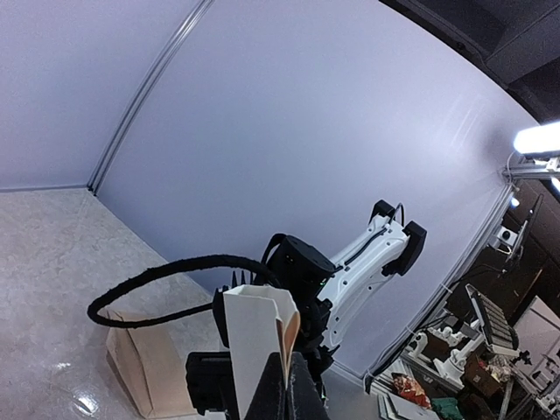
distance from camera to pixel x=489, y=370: 2.368 metres
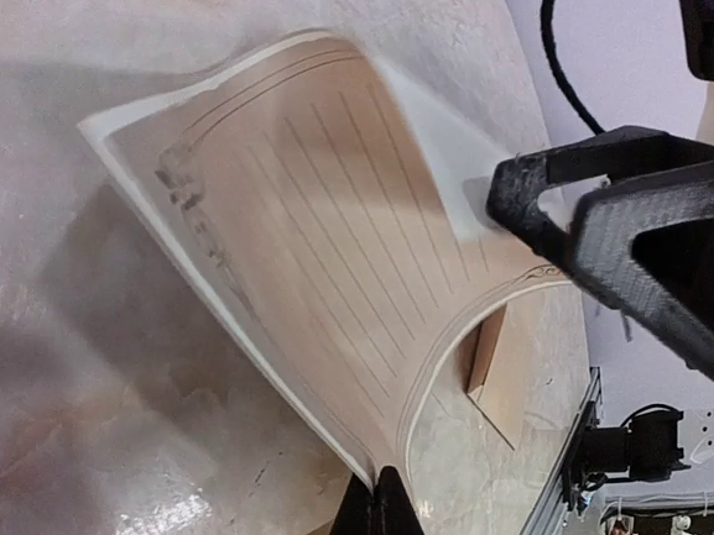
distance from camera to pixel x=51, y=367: 0.092 metres
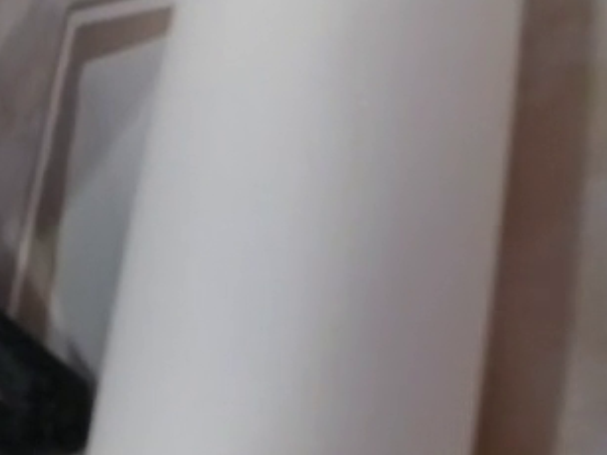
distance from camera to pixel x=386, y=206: 0.102 metres
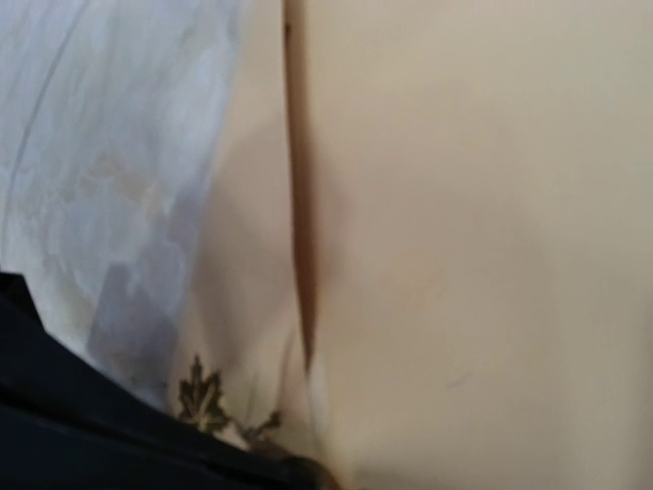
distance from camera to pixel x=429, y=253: 0.087 metres
